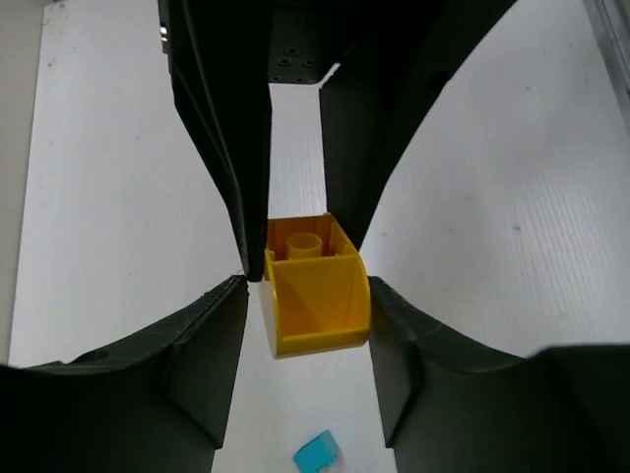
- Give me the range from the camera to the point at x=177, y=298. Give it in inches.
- I'd say 16.6 inches.
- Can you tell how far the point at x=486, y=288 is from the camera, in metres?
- That's 0.357 metres.
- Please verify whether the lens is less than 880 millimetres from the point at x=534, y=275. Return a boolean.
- true
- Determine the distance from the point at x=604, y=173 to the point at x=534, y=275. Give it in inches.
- Estimated: 4.7 inches.
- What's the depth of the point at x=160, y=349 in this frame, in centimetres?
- I'd estimate 7.8 centimetres.
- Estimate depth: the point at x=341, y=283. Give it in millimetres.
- I'd estimate 133 millimetres.
